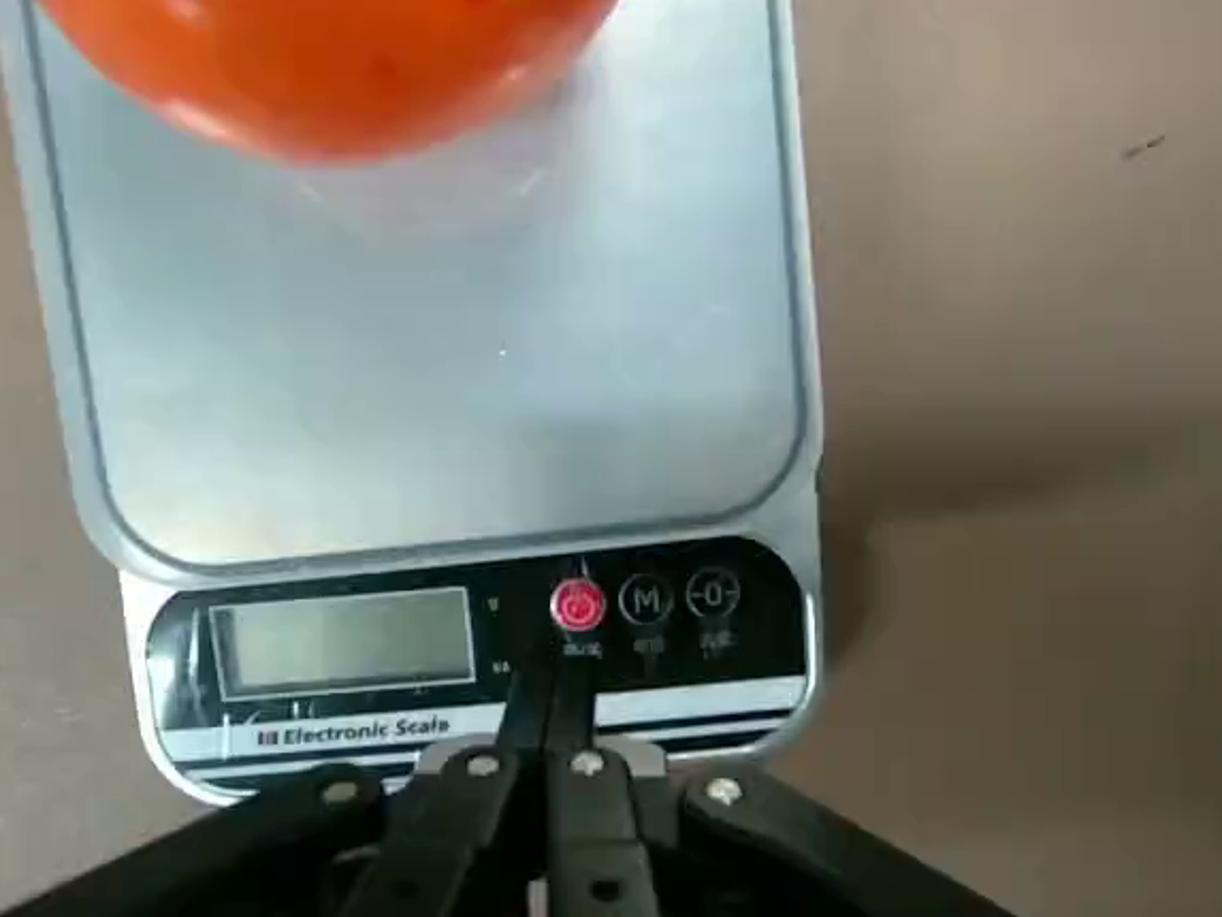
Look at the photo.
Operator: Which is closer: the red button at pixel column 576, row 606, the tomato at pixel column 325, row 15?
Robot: The tomato is closest.
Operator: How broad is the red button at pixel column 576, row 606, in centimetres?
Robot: Maybe 1.2 centimetres.
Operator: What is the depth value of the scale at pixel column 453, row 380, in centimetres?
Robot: I'd say 15.8 centimetres.
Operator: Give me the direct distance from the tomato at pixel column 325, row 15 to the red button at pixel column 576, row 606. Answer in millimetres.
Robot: Around 123 millimetres.
